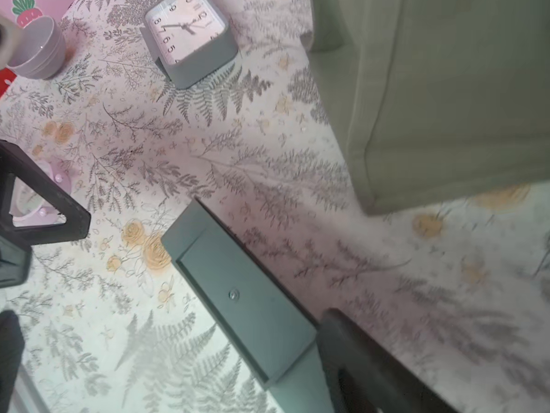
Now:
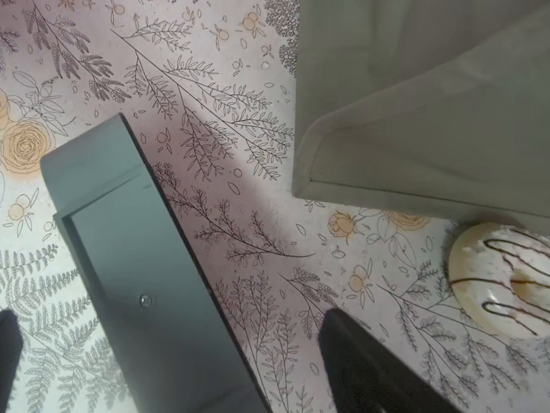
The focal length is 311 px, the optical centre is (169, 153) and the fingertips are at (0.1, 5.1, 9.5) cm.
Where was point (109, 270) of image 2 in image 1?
[205, 285]
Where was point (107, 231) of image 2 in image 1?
[199, 262]
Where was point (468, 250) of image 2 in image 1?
out of view
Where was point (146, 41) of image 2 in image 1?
[214, 151]
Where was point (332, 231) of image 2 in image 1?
[420, 233]
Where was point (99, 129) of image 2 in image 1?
[186, 210]
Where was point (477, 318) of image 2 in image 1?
out of view
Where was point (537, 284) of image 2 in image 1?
out of view
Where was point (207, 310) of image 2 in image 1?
[270, 288]
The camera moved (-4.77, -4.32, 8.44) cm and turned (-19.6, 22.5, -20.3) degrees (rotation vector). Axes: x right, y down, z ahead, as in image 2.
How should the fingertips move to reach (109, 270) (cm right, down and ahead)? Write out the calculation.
Match in image 1: (205, 285)
Lens distortion: small
Without the rotation = (205, 285) rotated by (19.6, -22.5, 20.3) degrees = (55, 159)
Parallax in y = 159 - 270 = -111 px
Pixels from centre = 159 - 153 = 6 px
Depth = (focal length * move down - pixels from centre * move ahead) / parallax = (311 * (-4.32) - 6 * 8.44) / (-111) = (-1343.52 - 50.64) / (-111) = -1394.16 / (-111) = 12.6 cm
Right of the camera: about -2.4 cm
Down from the camera: about 4.4 cm
Offset = (right, down, depth) - fingertips = (-2.4, 4.4, 12.6) - (0.1, 5.1, 9.5) = (-2.5, -0.7, 3.1) cm
Is that point where the fingertips would close? no
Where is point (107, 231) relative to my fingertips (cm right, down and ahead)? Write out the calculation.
Match in image 1: (199, 262)
Lens distortion: small
Without the rotation = (199, 262) rotated by (19.6, -22.5, 20.3) degrees = (56, 137)
Parallax in y = 137 - 231 = -94 px
Pixels from centre = 137 - 153 = -16 px
Depth = (focal length * move down - pixels from centre * move ahead) / parallax = (311 * (-4.32) - (-16) * 8.44) / (-94) = (-1343.52 - (-135.04)) / (-94) = -1208.48 / (-94) = 12.9 cm
Right of the camera: about -2.6 cm
Down from the camera: about 3.0 cm
Offset = (right, down, depth) - fingertips = (-2.6, 3.0, 12.9) - (0.1, 5.1, 9.5) = (-2.7, -2.1, 3.4) cm
Is that point where the fingertips would close? no
